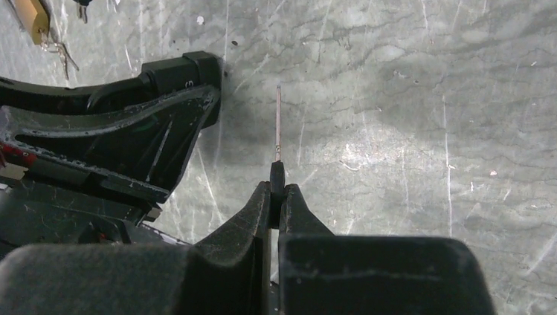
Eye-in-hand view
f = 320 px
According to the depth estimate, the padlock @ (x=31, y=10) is 381 millimetres from the camera.
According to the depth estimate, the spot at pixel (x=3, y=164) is 152 millimetres from the camera.
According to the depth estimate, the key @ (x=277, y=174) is 139 millimetres from the camera.
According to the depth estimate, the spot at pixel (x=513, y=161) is 140 millimetres from the camera.
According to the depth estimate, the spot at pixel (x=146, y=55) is 292 millimetres from the camera.
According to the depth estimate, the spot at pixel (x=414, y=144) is 167 millimetres from the camera.
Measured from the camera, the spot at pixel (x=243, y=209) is 108 millimetres away.
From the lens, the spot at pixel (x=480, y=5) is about 128 millimetres away.
